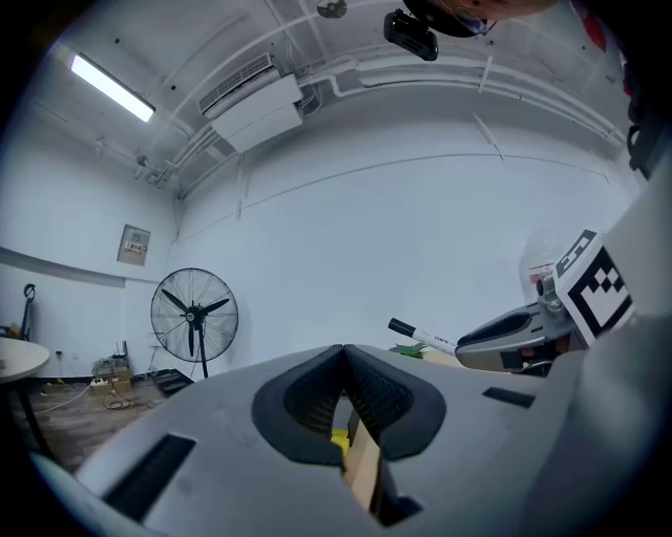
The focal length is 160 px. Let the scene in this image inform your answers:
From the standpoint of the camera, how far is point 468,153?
2.969 ft

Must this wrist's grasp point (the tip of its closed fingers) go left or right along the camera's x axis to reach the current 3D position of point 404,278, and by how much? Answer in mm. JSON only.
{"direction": "right", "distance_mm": 390}

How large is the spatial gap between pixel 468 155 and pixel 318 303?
1.657 metres

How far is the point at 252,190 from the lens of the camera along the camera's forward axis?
4.854 feet

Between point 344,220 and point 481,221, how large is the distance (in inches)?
37.07

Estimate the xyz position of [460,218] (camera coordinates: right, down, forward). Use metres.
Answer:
(0.797, -0.320, 0.866)

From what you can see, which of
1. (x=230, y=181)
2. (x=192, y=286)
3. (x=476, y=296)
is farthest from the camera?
(x=230, y=181)

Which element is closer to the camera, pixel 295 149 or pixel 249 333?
pixel 249 333

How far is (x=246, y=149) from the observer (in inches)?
54.04

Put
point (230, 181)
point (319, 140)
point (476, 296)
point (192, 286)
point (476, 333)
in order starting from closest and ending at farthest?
point (476, 333), point (476, 296), point (192, 286), point (319, 140), point (230, 181)

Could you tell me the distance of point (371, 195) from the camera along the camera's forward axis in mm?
1072

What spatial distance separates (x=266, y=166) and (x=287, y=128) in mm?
473

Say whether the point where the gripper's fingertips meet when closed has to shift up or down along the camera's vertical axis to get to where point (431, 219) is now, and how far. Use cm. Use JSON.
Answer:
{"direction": "up", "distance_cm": 36.4}

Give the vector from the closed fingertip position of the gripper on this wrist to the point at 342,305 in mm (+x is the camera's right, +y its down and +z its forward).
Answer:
(19, 192, 883)

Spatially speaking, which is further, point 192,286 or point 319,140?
point 319,140

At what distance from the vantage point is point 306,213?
1204 mm

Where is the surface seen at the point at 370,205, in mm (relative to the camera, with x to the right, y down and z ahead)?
(221, -441, 1062)

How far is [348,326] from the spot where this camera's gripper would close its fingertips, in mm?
910

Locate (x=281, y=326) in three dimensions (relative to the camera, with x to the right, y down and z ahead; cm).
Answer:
(-41.7, 43.8, 109.0)

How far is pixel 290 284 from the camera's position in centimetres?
112.8

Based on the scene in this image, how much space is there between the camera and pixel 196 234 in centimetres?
169.1

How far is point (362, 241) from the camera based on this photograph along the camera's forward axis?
3.375 ft

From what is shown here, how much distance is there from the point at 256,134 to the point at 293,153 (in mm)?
446

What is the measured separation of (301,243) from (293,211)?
31.6 cm

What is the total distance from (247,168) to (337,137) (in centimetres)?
116.8

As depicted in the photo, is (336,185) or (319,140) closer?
(336,185)

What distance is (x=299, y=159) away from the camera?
4.467 feet
